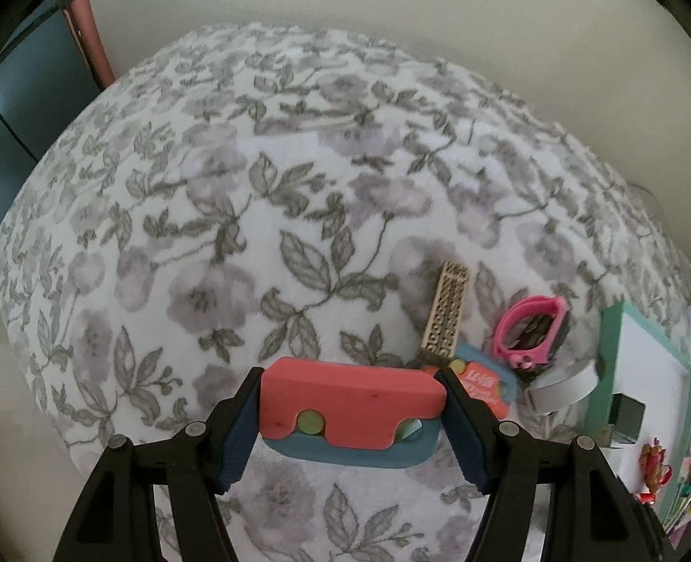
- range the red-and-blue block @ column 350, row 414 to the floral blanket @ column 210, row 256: 7 inches
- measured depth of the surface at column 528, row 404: 7 inches
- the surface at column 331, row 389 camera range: 4 inches
